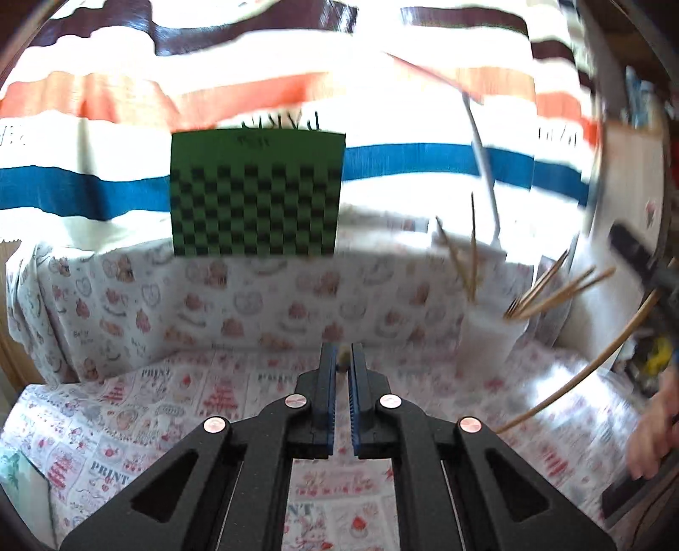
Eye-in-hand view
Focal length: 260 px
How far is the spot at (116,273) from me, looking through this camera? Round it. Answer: 24 centimeters
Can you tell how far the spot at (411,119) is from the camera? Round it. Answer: 34 centimeters
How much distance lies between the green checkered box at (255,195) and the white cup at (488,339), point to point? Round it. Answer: 31 centimeters
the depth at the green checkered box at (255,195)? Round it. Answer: 23 centimeters
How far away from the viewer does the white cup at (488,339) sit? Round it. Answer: 28 centimeters
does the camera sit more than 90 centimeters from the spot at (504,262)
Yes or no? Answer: no
